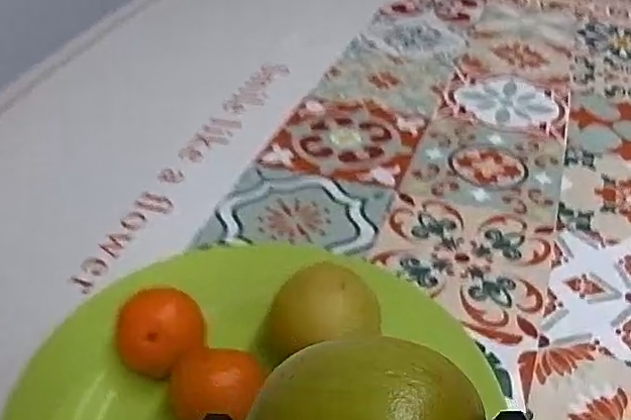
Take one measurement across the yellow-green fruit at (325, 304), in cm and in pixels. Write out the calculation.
Actual size ≈ 4.8 cm
Opposite edges: (264, 324), (371, 290)
Size in the image = sqrt((371 - 264)^2 + (324 - 290)^2) = 112 px
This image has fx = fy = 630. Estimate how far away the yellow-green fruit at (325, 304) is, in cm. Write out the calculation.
Depth = focal length * actual size / size in the image = 630 * 4.8 / 112 = 27.0 cm
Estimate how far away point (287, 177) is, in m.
0.40
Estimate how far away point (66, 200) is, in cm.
38.3
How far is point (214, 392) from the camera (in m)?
0.24
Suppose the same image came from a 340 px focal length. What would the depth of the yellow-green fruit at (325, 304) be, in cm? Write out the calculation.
Depth = focal length * actual size / size in the image = 340 * 4.8 / 112 = 14.6 cm
